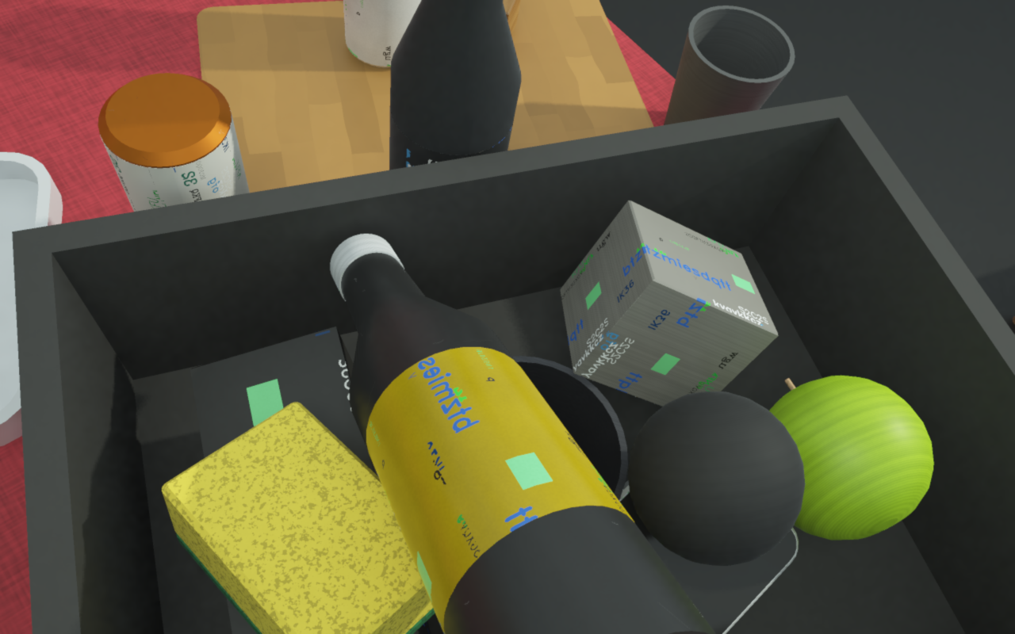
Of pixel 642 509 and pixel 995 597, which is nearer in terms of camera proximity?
pixel 642 509

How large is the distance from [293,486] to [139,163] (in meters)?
0.151

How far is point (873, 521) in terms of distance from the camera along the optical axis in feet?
1.059

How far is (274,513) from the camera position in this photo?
0.260 m

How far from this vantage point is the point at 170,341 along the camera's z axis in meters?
0.387

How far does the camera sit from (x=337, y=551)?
0.833ft

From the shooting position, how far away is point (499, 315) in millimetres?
457

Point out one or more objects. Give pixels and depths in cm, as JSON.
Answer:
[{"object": "box", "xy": [662, 310], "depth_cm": 33.4}, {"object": "ball", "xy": [716, 478], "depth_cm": 27.6}]

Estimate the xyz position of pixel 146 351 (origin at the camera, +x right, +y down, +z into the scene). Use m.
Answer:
(-0.179, 0.017, 0.388)

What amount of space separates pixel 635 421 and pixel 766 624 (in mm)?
120

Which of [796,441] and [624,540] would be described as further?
[796,441]

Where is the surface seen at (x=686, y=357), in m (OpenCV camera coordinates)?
(0.081, 0.018, 0.354)

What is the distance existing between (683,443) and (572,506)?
9.6cm

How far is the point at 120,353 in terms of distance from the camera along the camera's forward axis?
1.253 ft

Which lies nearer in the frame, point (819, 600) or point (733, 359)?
point (733, 359)

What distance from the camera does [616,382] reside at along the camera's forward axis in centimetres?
36.2

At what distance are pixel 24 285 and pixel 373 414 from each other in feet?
0.502

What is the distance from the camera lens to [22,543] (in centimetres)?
36.4
